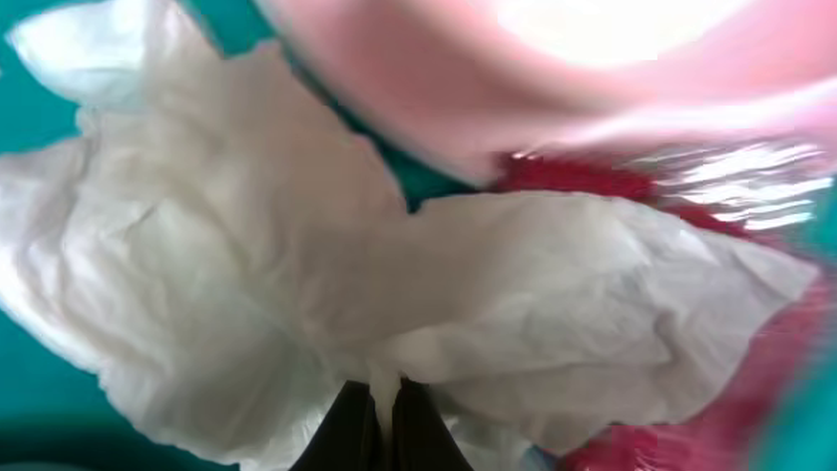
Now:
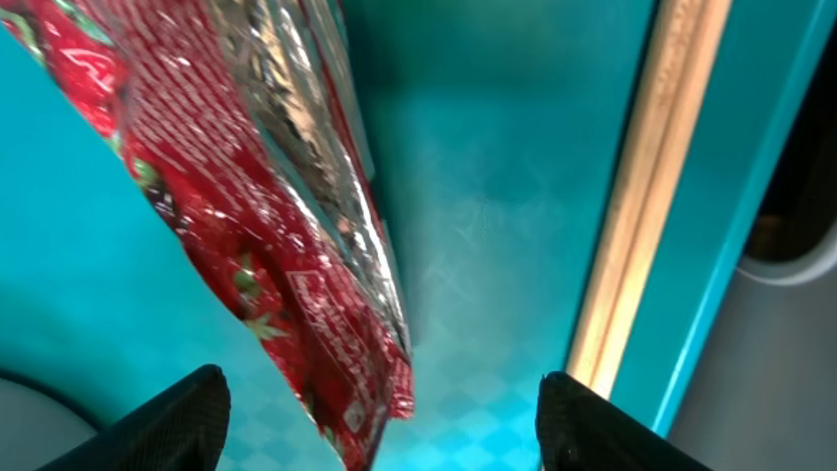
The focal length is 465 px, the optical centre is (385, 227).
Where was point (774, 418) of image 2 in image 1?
out of view
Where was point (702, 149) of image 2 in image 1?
out of view
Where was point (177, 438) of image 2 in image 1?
on the gripper
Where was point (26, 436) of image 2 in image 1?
out of view
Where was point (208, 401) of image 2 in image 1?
on the gripper
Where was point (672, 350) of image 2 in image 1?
out of view
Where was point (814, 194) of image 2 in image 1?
out of view
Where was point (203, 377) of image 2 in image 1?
on the gripper
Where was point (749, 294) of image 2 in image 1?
out of view
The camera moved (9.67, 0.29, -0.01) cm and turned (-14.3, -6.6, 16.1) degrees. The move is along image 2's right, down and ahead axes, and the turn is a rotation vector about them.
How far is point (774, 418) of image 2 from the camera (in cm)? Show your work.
Match in image 1: out of view, so can't triangulate
Estimated depth ≈ 11.0 cm
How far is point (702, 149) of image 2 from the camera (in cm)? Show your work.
Match in image 1: out of view, so can't triangulate
Estimated depth ≈ 11.1 cm
